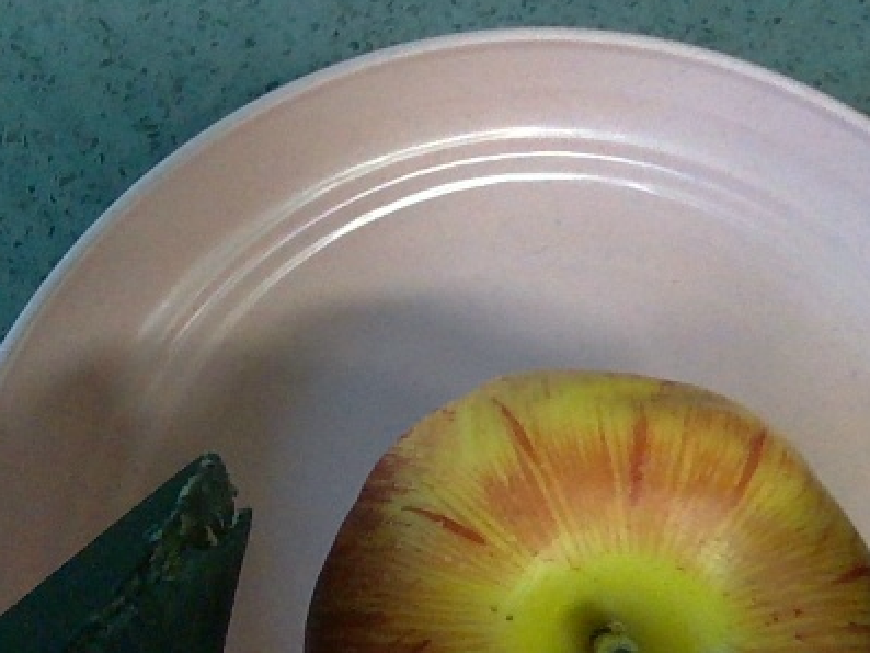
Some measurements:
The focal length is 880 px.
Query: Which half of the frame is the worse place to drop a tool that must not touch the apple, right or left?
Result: right
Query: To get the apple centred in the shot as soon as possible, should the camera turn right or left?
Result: right
